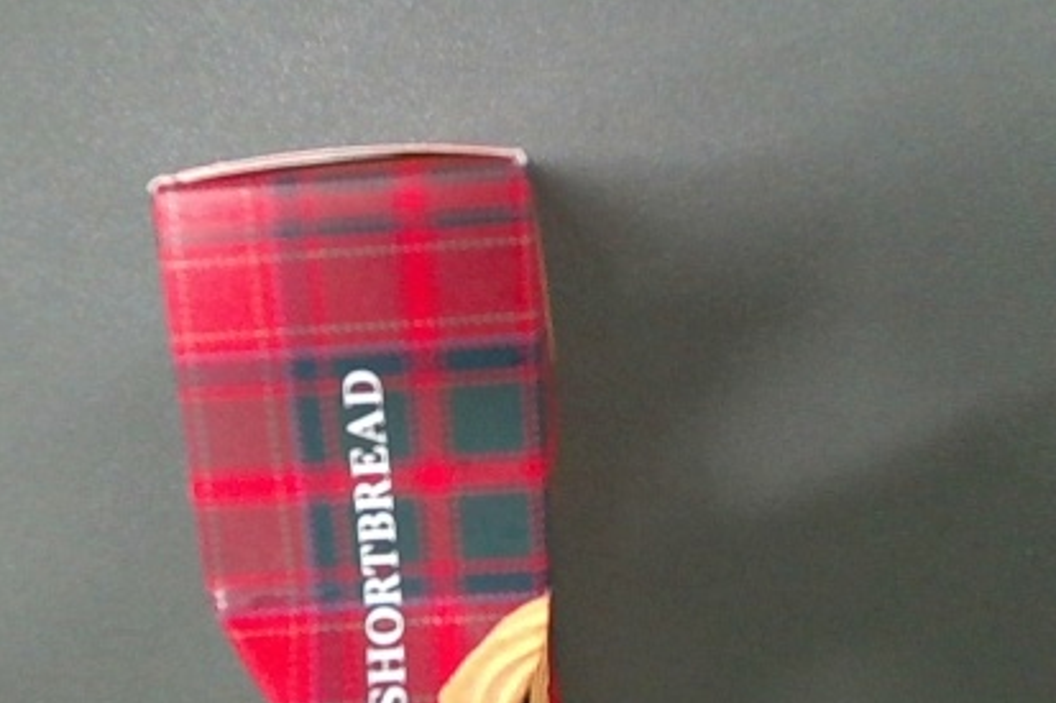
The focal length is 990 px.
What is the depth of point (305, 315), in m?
0.10
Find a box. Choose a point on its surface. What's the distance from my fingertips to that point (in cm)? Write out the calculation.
Where the fingertips would meet: pixel (419, 691), depth ≈ 16.3 cm
Box: pixel (359, 302), depth ≈ 10.3 cm
Ahead = object depth − fingertip depth = 10.3 − 16.3 = -6.0 cm
Right of the fingertips ≈ -0.2 cm
Down from the fingertips ≈ -6.0 cm
Total distance = √(ahead² + right² + down²) = √((-6.0)² + (-0.2)² + (-6.0)²) = 8.5 cm
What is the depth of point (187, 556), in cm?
22.2
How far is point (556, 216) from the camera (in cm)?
20.1
